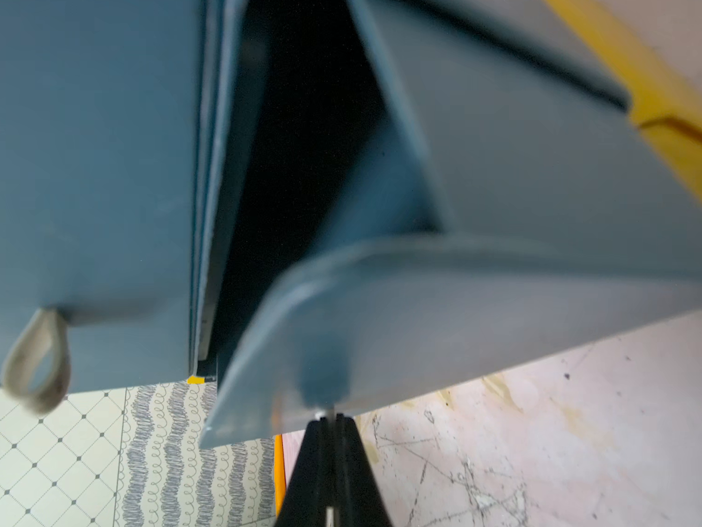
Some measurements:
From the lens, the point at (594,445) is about 13.7 cm away.
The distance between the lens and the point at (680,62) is 11.7 cm.
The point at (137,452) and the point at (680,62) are 72.0 cm apart.
